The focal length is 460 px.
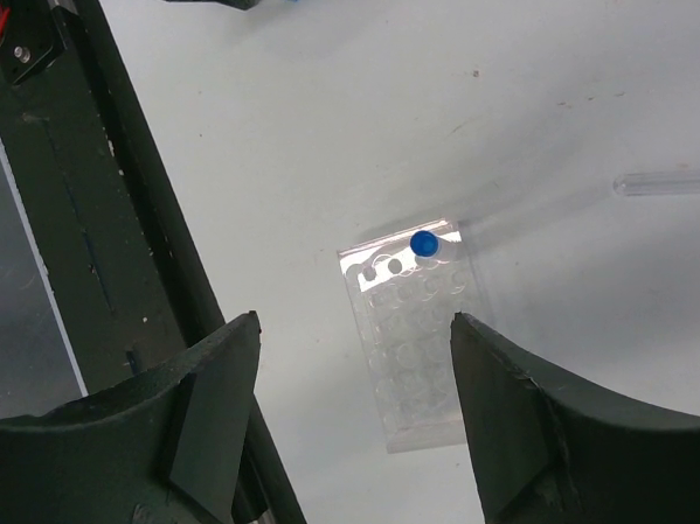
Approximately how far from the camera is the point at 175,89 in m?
0.382

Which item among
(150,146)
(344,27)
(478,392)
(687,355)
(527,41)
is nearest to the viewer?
(478,392)

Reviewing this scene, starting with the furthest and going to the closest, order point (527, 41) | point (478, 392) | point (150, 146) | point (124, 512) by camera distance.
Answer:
point (150, 146), point (527, 41), point (478, 392), point (124, 512)

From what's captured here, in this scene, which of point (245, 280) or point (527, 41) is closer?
point (527, 41)

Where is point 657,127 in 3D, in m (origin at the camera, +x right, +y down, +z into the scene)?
(0.178, -0.078, 0.260)

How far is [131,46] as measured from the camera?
0.400 meters

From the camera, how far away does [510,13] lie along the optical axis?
28.8cm

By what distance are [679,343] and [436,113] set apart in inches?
7.98

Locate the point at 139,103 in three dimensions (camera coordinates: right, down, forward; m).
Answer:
(-0.184, -0.139, 0.402)

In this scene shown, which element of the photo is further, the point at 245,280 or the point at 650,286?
the point at 245,280

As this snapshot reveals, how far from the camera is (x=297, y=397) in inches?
13.48

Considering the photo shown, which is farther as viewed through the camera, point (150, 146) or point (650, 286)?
point (150, 146)

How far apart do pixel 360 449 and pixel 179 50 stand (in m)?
0.348

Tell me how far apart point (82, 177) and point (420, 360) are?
33.9cm

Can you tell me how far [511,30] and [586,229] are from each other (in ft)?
0.440

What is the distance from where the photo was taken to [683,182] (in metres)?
0.255

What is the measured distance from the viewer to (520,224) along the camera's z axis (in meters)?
0.286

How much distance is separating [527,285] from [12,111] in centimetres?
49.3

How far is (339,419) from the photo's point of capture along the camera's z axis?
13.00 inches

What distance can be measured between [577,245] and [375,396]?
0.166 m

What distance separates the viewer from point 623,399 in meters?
0.079

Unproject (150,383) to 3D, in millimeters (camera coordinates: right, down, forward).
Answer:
(-39, 24, 90)

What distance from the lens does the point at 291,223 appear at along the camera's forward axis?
13.52 inches
